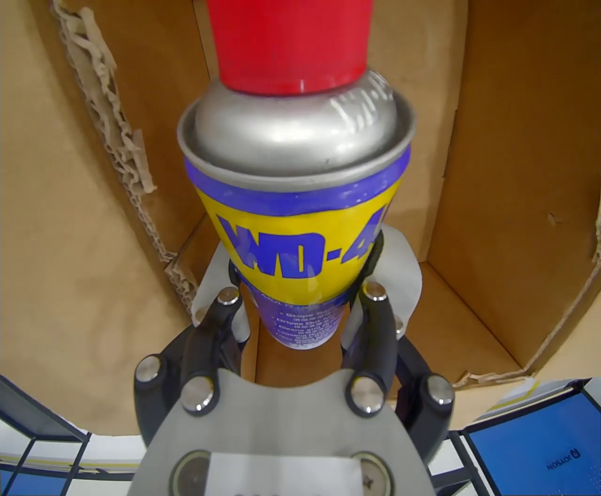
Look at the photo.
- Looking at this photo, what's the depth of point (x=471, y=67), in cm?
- around 17.0cm
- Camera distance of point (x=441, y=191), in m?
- around 0.239m
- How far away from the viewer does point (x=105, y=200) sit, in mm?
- around 70mm
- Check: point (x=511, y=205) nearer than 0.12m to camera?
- no
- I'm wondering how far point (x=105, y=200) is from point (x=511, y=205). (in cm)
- around 24.8cm
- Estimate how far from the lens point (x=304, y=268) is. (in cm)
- around 7.0cm
